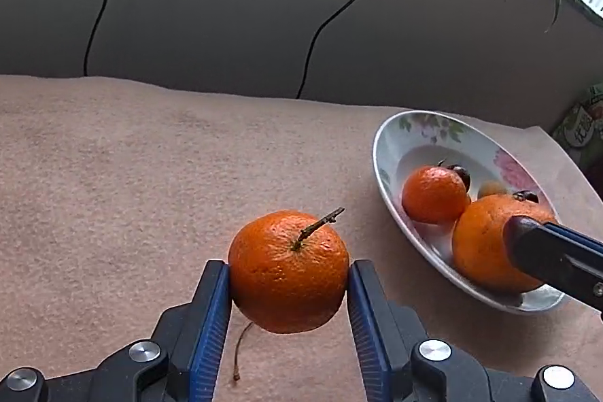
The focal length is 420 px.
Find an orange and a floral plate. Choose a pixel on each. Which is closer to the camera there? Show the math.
Orange: at (288, 260), depth ≈ 10.9 cm
Floral plate: at (408, 140), depth ≈ 30.2 cm
Comparison: 10.9 < 30.2
Closer: orange
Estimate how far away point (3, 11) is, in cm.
31.0
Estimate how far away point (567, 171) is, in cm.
44.2
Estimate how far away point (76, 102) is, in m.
0.24
